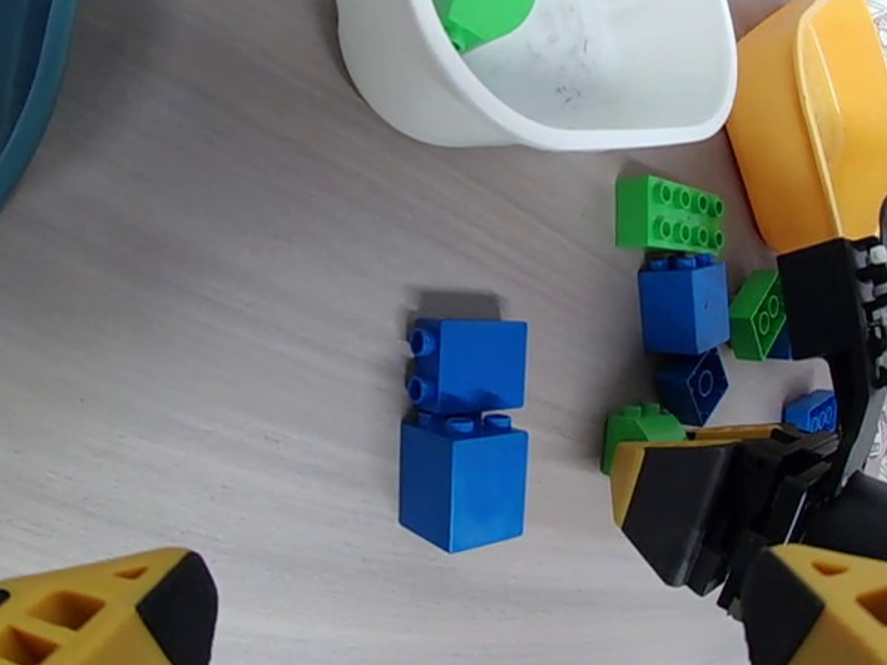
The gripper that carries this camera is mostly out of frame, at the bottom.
(1) What is the fingertip distance to the teal tray at pixel (11, 147)? No need to be exact.
Solution: ~4 inches
